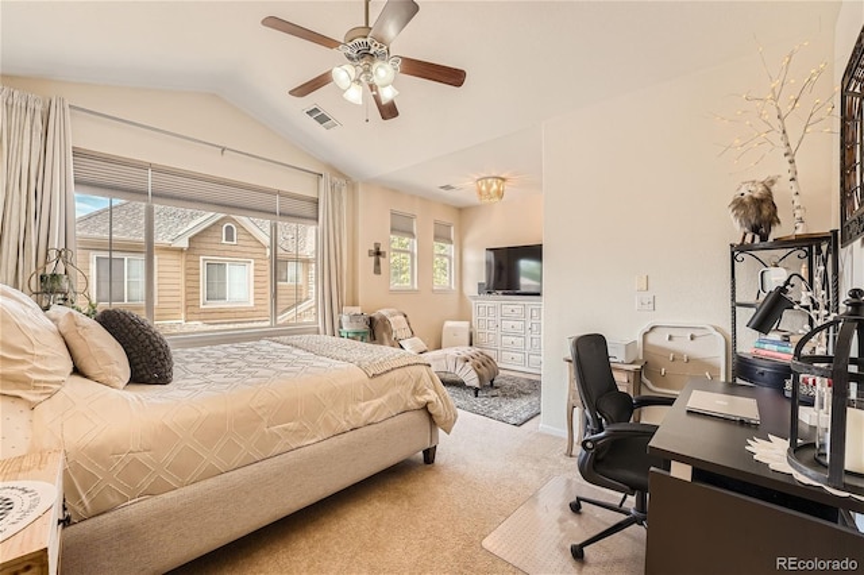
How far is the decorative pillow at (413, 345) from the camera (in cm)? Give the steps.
Edges: (399, 345), (426, 345)
Actual size ~ 36.4 cm
Size in pixels = 426 - 399 = 27 px
Focal length ~ 370 px
Distance = focal length * actual size / size in pixels = 370 * 36.4 / 27 = 498.8 cm
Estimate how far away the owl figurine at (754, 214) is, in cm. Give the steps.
Edges: (754, 179), (754, 242)
Actual size ~ 35.4 cm
Size in pixels = 242 - 179 = 63 px
Distance = focal length * actual size / size in pixels = 370 * 35.4 / 63 = 207.9 cm
